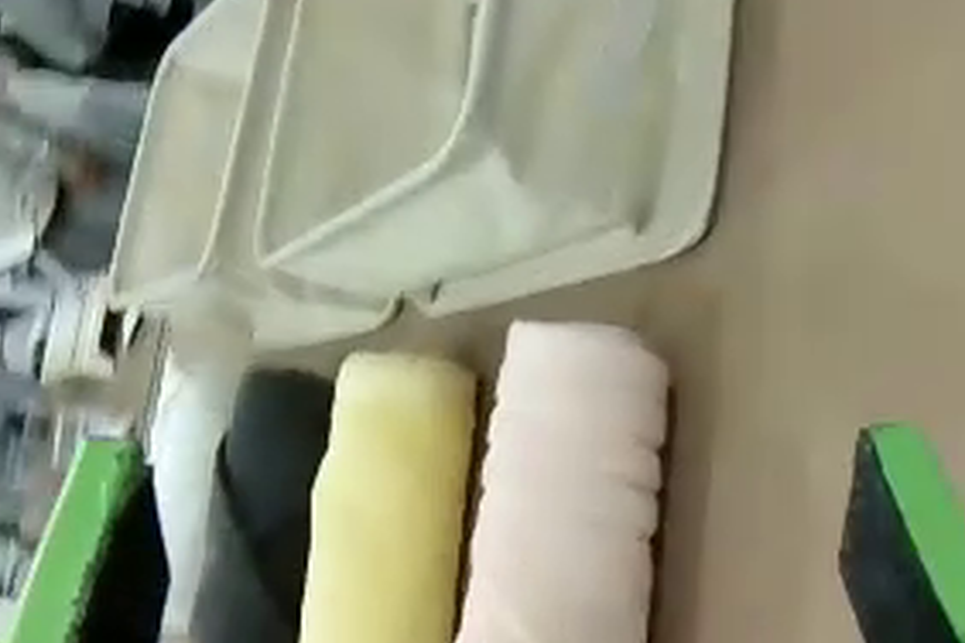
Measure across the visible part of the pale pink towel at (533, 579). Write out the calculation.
Real size ≈ 7.3 cm
Endpoints: (471, 570), (647, 596)
Size in the image = sqrt((647 - 471)^2 + (596 - 570)^2) = 178 px
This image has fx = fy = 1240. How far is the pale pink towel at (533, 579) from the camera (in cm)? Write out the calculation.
Depth = focal length * real size / size in the image = 1240 * 7.3 / 178 = 50.9 cm
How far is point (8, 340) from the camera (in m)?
2.622
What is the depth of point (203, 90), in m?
1.019
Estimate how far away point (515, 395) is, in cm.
52.6
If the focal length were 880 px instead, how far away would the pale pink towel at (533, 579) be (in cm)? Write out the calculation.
Depth = focal length * real size / size in the image = 880 * 7.3 / 178 = 36.1 cm
